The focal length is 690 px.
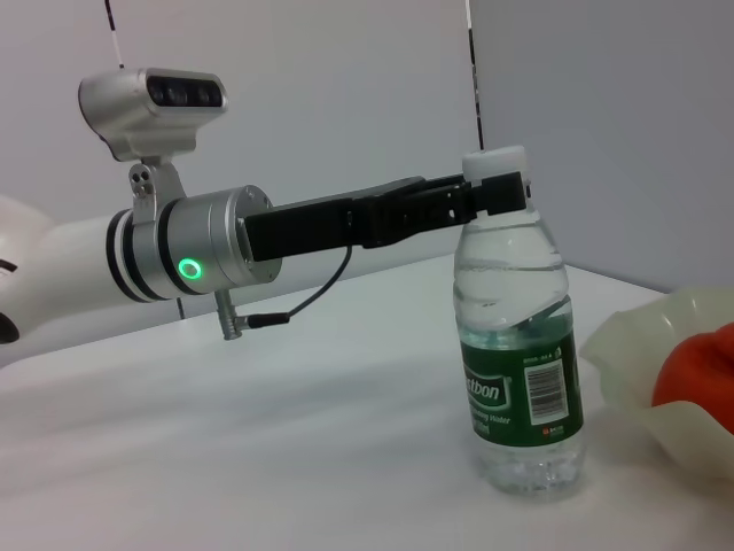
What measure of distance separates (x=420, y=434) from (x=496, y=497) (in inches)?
3.47

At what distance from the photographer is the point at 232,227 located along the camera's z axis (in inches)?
14.82

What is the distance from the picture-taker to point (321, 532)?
1.200 feet

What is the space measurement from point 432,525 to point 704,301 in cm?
24.7

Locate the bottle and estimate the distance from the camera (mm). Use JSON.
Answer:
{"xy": [521, 380], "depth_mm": 349}

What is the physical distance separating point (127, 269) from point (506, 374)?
222mm

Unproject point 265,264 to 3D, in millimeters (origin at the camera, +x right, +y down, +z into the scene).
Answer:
(-62, -7, 394)

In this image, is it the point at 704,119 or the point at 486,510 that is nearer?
the point at 486,510

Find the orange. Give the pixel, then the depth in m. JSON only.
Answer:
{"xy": [702, 365], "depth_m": 0.374}

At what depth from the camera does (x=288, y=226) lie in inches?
14.39

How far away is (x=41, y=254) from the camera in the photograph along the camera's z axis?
42.5 cm

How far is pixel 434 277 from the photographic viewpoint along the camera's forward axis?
0.81 metres

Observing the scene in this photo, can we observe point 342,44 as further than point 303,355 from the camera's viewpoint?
Yes

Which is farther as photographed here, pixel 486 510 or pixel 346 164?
pixel 346 164

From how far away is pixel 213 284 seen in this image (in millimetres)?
397

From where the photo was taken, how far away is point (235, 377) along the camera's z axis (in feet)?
1.97

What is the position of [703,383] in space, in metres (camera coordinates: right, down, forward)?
(0.171, 0.056, 0.365)

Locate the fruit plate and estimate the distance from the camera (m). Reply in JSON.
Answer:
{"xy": [637, 356], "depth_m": 0.432}

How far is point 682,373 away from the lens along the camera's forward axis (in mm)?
376

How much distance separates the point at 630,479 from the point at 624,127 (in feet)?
1.28
